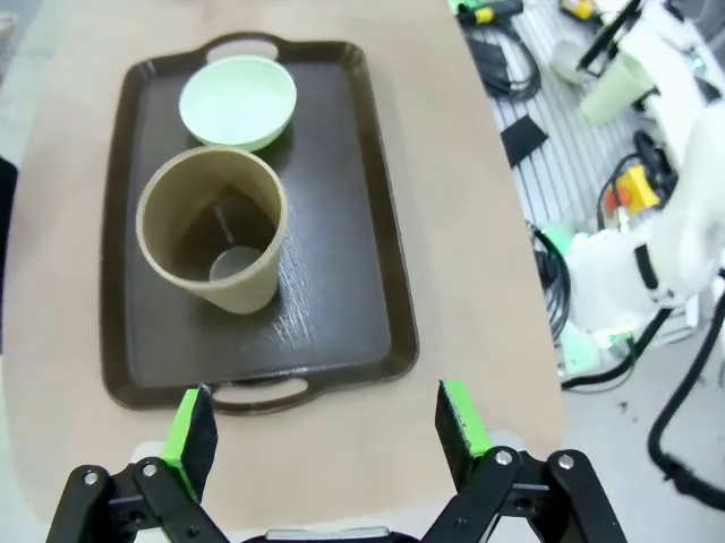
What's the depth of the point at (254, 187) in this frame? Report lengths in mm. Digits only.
264
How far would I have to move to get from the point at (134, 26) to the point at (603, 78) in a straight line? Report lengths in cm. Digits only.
79.4
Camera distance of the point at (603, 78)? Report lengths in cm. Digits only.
60.7
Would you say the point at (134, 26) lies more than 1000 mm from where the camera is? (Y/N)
N
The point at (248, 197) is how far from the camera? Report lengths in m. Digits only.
0.284
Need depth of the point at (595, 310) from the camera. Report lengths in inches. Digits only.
20.1
